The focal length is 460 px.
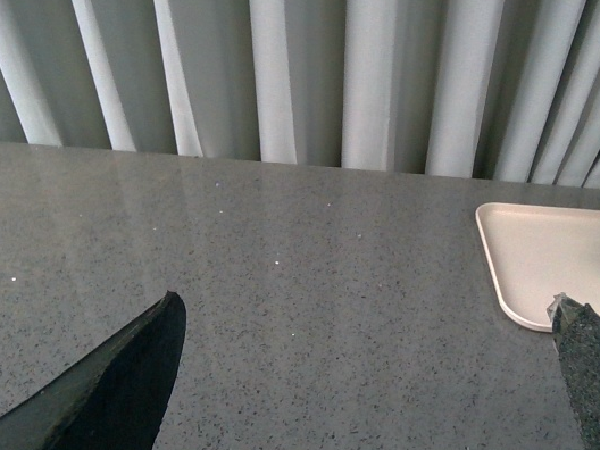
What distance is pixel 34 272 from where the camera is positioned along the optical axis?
0.492 metres

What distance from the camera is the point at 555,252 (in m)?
0.506

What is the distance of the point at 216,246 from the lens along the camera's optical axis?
1.726 ft

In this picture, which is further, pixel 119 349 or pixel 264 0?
pixel 264 0

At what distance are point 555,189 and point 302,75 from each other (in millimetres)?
396

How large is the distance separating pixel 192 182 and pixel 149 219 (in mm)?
104

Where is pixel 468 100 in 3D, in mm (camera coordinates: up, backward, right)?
(169, -598, 229)

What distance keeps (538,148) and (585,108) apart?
0.083 metres

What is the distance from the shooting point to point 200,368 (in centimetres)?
37.8

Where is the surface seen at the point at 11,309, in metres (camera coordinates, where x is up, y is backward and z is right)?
(-0.080, -0.444, -0.273)

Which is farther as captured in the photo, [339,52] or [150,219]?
[339,52]

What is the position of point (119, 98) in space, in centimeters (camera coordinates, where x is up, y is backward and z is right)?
(19.0, -68.6, -26.9)

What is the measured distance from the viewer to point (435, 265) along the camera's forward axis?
48.8cm

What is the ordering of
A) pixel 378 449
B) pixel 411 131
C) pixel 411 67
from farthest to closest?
pixel 411 131 → pixel 411 67 → pixel 378 449

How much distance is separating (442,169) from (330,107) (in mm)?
194

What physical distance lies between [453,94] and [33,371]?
0.565 metres

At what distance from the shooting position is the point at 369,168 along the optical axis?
2.258 feet

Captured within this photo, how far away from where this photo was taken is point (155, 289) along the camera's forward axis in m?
0.465

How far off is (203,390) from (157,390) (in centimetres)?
29.2

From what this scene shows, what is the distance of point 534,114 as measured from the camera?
0.591 m

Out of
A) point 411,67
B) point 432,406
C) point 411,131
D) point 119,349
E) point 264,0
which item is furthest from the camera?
point 411,131

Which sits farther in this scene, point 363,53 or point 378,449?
point 363,53

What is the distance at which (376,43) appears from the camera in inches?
22.50
